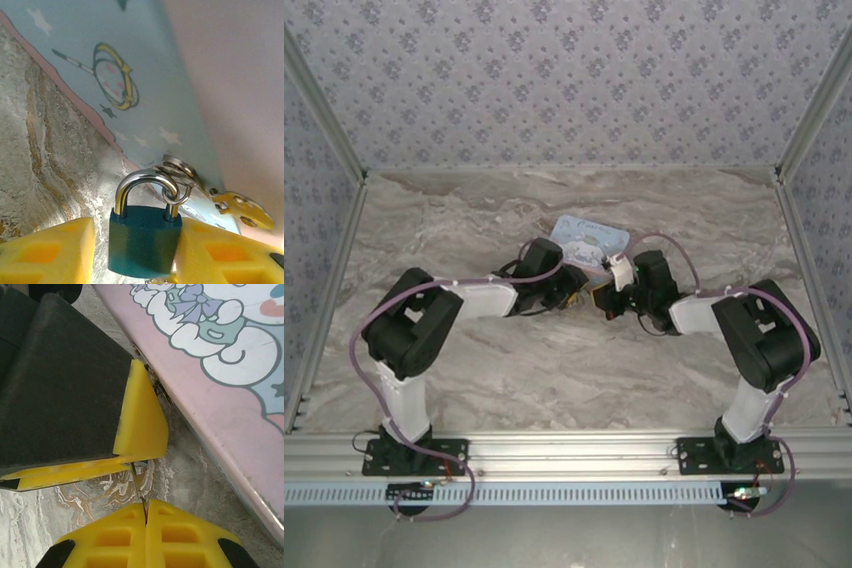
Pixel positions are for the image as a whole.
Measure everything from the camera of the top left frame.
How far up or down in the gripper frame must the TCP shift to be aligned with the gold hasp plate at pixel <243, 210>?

Up by 21 mm

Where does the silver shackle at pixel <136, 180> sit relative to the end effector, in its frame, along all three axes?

Right by 1 mm / up by 25 mm / back by 2 mm

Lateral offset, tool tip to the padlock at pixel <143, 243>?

Right by 4 mm

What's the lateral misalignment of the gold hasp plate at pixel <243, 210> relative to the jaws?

Right by 35 mm

